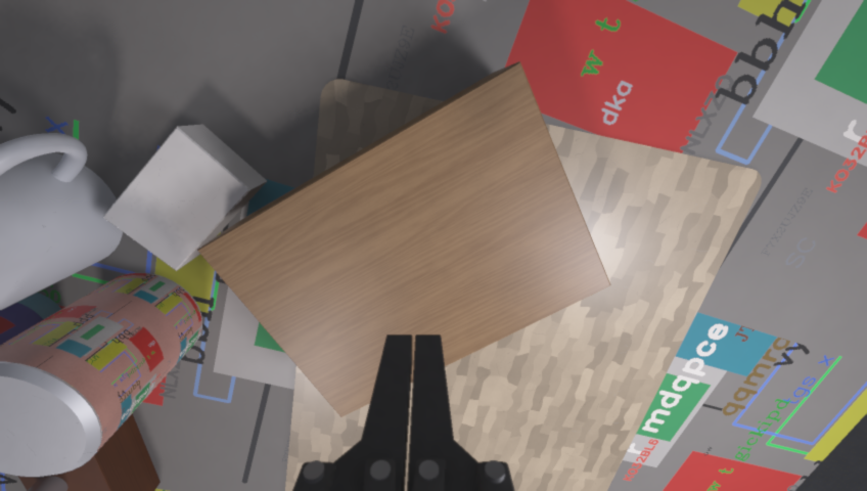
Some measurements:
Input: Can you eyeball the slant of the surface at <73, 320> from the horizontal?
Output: 90°
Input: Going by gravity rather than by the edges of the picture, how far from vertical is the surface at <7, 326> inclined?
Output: 0°
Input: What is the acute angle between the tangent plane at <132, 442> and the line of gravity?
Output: 0°
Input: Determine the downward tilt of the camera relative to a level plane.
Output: 69°
